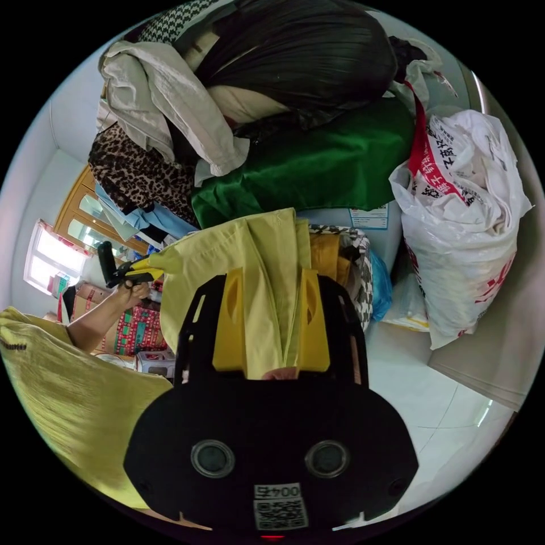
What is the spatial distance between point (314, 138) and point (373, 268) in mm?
327

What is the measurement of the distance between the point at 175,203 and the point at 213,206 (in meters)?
0.269

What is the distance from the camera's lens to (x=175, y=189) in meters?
0.560

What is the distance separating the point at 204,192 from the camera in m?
0.429

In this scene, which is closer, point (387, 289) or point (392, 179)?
point (392, 179)

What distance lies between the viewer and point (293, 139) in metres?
0.238

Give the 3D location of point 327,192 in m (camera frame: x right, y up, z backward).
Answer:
(0.102, 0.162, -0.272)

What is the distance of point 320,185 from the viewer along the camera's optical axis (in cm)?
26.4

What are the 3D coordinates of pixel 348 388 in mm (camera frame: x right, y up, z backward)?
(27, -41, -46)

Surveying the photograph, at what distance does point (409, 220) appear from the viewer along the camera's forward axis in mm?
199

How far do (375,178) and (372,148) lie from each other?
50mm

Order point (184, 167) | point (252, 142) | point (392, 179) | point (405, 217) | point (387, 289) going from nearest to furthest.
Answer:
point (392, 179)
point (405, 217)
point (252, 142)
point (387, 289)
point (184, 167)

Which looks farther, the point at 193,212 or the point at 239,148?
the point at 193,212

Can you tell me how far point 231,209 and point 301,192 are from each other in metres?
0.236

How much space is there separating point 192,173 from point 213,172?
0.475 m

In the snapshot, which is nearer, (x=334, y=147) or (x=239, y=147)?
(x=334, y=147)

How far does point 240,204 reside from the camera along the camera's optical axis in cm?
40.3

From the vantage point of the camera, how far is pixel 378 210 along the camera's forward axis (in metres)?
0.277

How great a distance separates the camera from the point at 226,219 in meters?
0.508

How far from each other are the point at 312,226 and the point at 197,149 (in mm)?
274

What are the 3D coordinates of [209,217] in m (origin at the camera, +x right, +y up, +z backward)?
(-0.234, 0.213, -0.521)

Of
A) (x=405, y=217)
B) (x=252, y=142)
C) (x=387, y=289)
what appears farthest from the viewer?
(x=387, y=289)

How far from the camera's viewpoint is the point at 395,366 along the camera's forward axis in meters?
0.793
